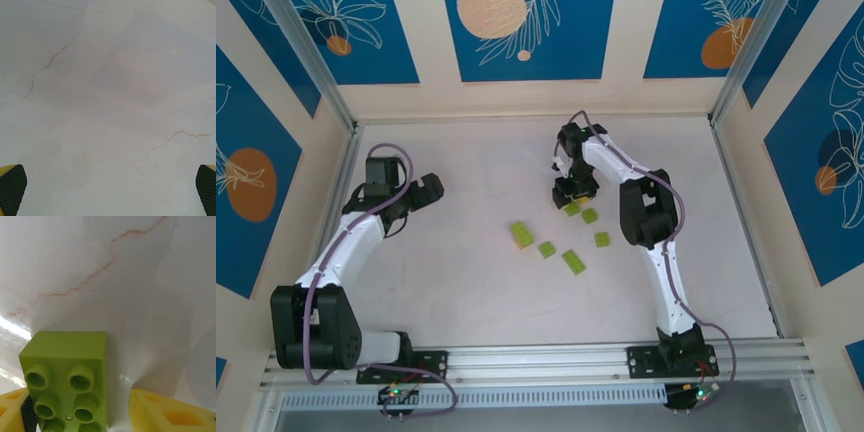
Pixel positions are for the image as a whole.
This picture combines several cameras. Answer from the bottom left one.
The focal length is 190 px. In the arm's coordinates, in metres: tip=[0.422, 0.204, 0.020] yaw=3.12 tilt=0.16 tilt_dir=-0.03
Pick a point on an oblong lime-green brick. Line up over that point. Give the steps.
Oblong lime-green brick: pixel (66, 376)
Spot straight below the gripper: (84, 395)
Error right in the picture ≈ -0.005 m
Error up in the picture ≈ 0.025 m
Picture right, in the arm's axes = (cos(yaw), sin(yaw)) = (cos(3.12), sin(3.12)) = (-1.000, 0.022)
Picture up, in the arm's axes = (-sin(yaw), cos(yaw)) = (-0.022, -1.000)
Move = error right * picture right + error up * picture up = -0.005 * (-1.000, 0.022) + 0.025 * (-0.022, -1.000) = (0.004, -0.025) m
New position = tip + move = (0.422, 0.204) + (0.004, -0.025) = (0.426, 0.179) m
Length of the move = sqrt(0.004^2 + (-0.025)^2) = 0.025 m
Lined up to begin with (within 0.02 m)? 0.025 >= 0.02, so no
